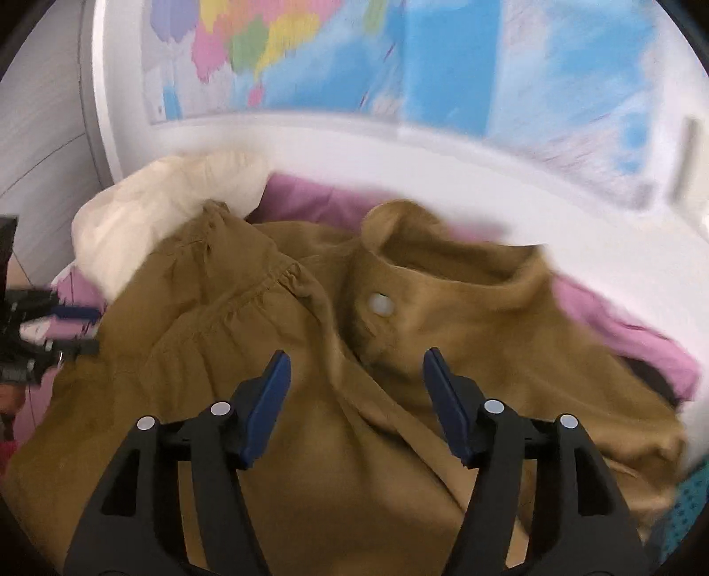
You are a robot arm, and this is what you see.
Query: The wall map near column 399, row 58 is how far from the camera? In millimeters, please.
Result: 156 millimeters
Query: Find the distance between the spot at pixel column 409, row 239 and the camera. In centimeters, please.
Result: 21.5 centimeters
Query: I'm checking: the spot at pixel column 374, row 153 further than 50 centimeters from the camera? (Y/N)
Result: N
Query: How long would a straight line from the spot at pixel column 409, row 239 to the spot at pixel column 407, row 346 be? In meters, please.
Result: 0.098 meters
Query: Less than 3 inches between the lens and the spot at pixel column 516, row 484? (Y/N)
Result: Y
